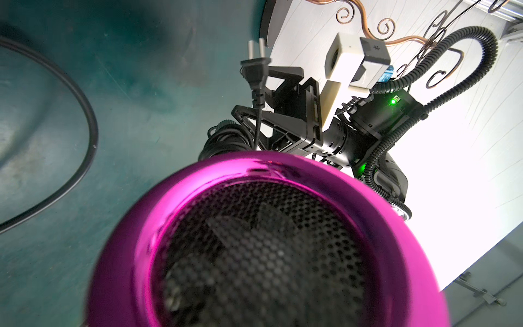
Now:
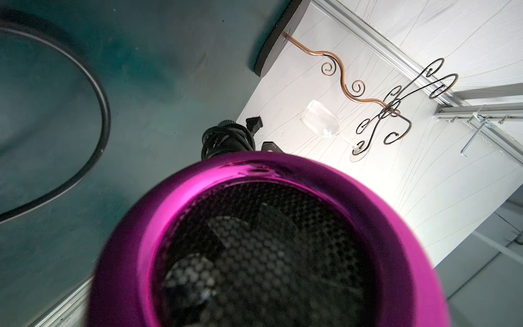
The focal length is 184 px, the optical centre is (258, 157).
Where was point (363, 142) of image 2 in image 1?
hidden
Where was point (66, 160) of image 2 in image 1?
[74, 162]
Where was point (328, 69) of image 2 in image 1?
[345, 15]
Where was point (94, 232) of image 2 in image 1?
hidden
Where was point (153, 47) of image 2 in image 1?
[124, 31]
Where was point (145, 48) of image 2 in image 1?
[115, 33]
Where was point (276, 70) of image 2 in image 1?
[288, 35]
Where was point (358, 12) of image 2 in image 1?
out of view
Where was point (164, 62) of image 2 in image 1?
[145, 46]
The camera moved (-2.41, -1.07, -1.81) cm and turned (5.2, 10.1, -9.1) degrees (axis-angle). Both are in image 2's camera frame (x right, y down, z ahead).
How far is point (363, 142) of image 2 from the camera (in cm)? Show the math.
In image 1: hidden, so can't triangulate
Depth ≈ 66.0 cm
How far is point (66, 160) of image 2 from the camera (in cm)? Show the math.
In image 1: (74, 162)
Lens distortion: small
Corrected for the turn = (74, 162) rotated by (-5.2, -10.1, 9.1) degrees = (-5, 143)
Disparity in x = -5 − 66 = -71 px
Pixels from centre = -5 − 258 = -263 px
Depth = (focal length × move right − pixels from centre × move ahead) ÷ disparity = (184 × (-2.41) − (-263) × (-1.81)) ÷ (-71) = (-443.44 − 476.03) ÷ (-71) = -919.47 ÷ (-71) = 13.0 cm
